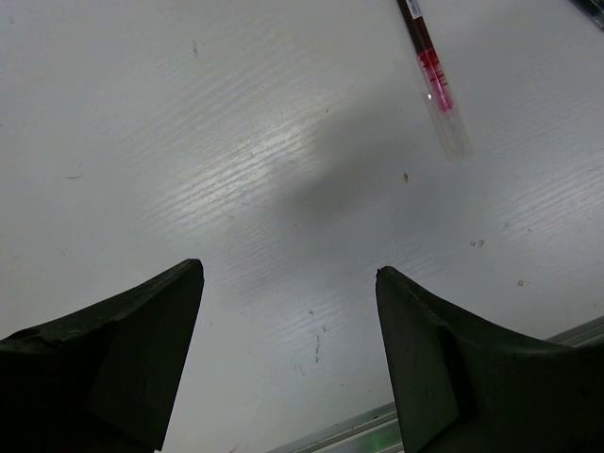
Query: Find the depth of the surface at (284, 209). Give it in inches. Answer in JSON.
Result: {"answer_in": 9.4}
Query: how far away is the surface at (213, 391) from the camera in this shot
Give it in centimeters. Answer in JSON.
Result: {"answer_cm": 27.6}
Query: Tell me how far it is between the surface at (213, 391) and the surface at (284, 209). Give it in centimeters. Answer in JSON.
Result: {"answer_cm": 14.9}
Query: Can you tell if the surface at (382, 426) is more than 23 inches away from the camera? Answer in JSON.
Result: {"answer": false}
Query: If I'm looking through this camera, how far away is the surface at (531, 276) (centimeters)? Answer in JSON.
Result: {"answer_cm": 23.9}
